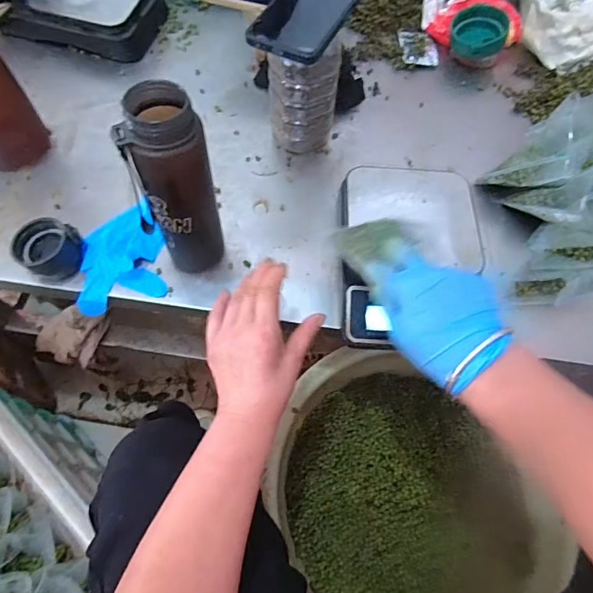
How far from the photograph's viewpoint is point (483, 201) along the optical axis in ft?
1.807

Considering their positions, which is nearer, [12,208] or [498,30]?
[12,208]

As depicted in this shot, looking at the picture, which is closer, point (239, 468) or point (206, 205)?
point (239, 468)

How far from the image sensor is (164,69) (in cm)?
65.3

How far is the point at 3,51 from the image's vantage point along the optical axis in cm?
63.8

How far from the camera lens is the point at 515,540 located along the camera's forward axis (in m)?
0.518

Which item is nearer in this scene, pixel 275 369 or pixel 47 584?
pixel 275 369

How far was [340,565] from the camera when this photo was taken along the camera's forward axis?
1.635 feet

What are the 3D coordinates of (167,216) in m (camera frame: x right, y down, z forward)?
(-0.120, -0.075, 0.401)

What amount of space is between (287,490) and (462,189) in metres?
0.432

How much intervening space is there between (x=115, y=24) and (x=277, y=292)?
523 mm

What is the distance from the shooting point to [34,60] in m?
0.640

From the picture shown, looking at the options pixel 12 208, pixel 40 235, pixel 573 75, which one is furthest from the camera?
pixel 573 75

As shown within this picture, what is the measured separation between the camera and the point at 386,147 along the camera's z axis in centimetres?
59.2

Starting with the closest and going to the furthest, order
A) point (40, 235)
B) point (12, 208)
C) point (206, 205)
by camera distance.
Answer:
point (206, 205) → point (40, 235) → point (12, 208)

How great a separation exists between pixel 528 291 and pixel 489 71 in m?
0.428

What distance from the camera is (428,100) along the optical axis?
64.1 cm

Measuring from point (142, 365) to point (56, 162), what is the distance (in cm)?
45.1

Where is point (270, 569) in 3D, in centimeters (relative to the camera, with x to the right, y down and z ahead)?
(-2.6, 27.4, 42.6)

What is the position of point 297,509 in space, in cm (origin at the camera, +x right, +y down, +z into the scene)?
(0.2, 26.7, 53.1)

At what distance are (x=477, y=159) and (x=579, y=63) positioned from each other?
0.808 feet

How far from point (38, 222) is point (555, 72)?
2.478ft

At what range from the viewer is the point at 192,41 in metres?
0.688
